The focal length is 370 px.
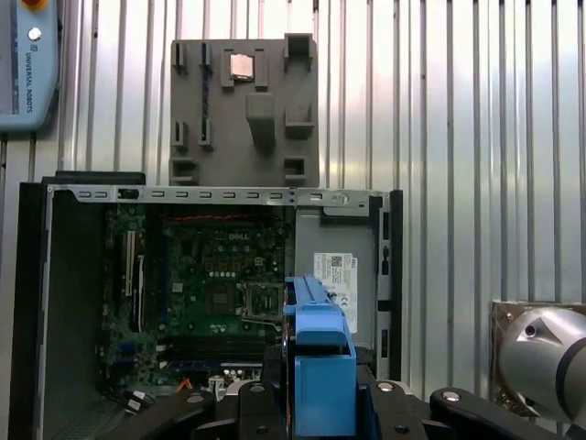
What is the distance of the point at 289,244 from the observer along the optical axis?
0.496 m

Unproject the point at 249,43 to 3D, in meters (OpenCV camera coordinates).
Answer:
(-0.059, -0.258, 0.516)

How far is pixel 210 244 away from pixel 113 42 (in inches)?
12.87

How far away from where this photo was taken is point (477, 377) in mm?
515

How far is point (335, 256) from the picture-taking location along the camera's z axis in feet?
1.166

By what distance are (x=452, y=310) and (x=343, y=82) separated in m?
0.364

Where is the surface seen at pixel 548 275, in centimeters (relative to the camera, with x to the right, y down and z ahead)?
(37.4, 7.5, 52.3)

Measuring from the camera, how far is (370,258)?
1.166 ft

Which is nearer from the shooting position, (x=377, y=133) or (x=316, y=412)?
(x=316, y=412)

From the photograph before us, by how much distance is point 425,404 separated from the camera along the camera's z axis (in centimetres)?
11.6

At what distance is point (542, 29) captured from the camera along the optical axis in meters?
0.540

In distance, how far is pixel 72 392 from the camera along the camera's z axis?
0.404 m

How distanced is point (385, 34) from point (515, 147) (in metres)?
0.254

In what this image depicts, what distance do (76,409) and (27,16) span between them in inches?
19.96

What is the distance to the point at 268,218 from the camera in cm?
49.6

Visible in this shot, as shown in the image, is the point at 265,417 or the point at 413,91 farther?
the point at 413,91

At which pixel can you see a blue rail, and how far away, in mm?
(321, 367), 124 mm

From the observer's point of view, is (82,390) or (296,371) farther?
(82,390)
